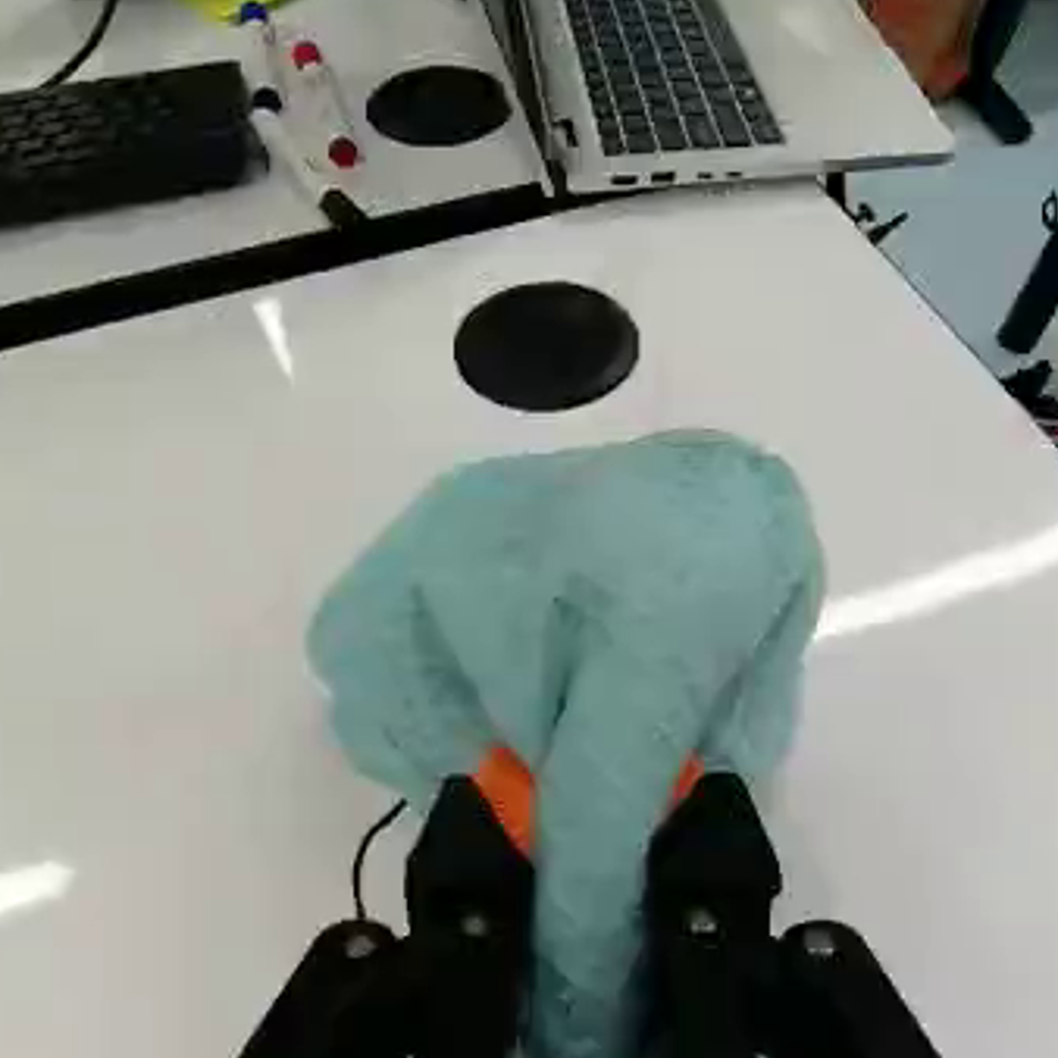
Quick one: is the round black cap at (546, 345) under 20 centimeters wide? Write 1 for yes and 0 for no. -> 1
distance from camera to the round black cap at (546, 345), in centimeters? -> approx. 37 centimeters
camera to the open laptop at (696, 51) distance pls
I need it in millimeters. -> approx. 465 millimeters
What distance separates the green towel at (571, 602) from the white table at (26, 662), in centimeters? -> approx. 26 centimeters
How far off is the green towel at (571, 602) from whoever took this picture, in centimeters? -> approx. 13 centimeters
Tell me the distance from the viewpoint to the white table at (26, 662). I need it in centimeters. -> approx. 29 centimeters
